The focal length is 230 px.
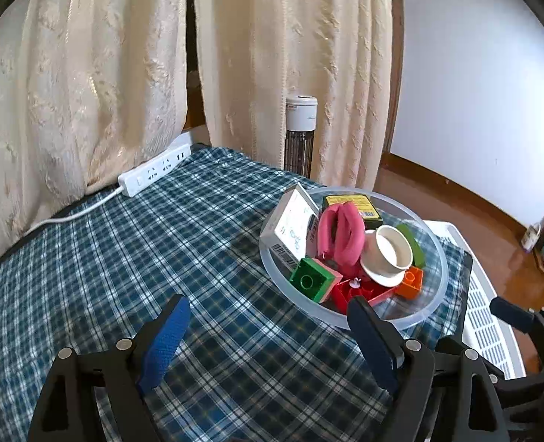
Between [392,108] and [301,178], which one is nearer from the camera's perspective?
[301,178]

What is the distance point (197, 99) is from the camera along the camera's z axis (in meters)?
0.522

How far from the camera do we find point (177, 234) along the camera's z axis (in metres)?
0.297

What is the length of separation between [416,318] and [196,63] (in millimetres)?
643

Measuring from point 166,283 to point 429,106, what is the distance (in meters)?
2.558

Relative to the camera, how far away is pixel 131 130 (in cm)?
38.3

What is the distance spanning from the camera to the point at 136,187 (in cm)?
39.1

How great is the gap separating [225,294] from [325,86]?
0.816 meters

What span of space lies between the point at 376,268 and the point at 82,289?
34.7cm

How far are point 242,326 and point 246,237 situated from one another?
126mm

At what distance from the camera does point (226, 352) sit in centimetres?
17.5

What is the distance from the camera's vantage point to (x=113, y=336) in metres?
0.173

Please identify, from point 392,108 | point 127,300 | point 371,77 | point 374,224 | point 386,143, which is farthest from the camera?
point 386,143

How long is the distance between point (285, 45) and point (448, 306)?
595mm

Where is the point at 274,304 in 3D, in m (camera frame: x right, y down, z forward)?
(0.003, 0.082, 0.215)

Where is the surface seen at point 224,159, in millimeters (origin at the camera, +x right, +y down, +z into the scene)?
(-107, -140, 500)

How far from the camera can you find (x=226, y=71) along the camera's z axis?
0.503 meters

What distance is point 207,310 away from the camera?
21.0 centimetres

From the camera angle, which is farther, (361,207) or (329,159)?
(329,159)

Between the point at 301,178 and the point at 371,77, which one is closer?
the point at 301,178

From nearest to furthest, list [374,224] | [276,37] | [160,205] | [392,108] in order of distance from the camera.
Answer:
1. [374,224]
2. [160,205]
3. [276,37]
4. [392,108]

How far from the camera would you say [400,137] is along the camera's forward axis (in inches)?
82.08

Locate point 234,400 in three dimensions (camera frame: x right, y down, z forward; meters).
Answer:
(-0.029, 0.141, 0.140)
